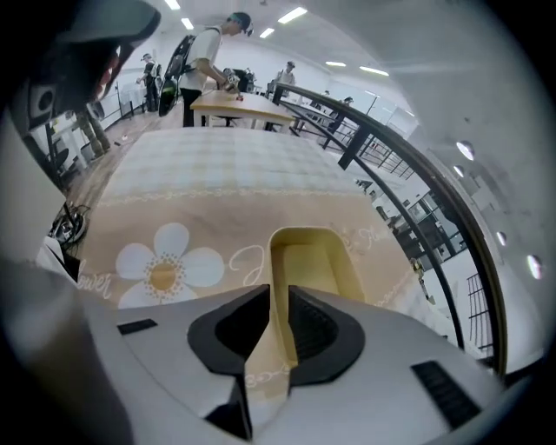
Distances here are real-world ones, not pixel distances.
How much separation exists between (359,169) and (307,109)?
2318mm

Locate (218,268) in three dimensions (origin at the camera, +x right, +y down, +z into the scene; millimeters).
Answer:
(-85, 69, 172)

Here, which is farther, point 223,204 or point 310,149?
point 310,149

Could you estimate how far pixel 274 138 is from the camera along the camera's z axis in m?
0.497

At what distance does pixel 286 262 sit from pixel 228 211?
0.136 meters

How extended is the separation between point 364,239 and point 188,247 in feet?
1.251

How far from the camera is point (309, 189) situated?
1.148 feet

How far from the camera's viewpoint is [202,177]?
10.24 inches

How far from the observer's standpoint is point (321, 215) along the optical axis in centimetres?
30.2

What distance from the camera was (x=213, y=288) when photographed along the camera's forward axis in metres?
0.155

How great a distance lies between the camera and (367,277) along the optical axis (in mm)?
240

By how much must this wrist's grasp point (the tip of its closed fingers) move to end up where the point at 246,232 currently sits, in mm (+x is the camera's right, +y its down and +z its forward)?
(-48, -33, 113)

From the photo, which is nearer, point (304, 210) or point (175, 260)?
point (175, 260)

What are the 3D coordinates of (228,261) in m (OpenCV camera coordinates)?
(-0.073, 0.060, 0.183)

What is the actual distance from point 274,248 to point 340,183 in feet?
1.198

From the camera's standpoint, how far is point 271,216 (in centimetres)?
25.5

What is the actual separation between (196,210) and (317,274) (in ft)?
0.773

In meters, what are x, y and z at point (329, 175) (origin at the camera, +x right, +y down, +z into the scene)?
(0.185, -0.165, 0.447)

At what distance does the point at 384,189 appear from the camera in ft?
1.796

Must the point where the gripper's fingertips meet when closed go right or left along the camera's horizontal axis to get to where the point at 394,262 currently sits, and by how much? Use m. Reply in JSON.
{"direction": "right", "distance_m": 0.341}

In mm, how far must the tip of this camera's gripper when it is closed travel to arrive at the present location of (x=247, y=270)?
89

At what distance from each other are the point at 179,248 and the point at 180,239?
0.048 ft

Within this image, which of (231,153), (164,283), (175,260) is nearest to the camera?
(164,283)

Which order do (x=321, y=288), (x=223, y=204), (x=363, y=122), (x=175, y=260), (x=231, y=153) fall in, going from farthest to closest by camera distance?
1. (x=363, y=122)
2. (x=231, y=153)
3. (x=223, y=204)
4. (x=321, y=288)
5. (x=175, y=260)

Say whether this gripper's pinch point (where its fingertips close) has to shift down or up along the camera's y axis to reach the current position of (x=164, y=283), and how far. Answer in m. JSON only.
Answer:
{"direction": "down", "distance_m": 0.032}

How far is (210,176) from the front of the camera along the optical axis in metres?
0.269

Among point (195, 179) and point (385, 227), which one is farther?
point (385, 227)
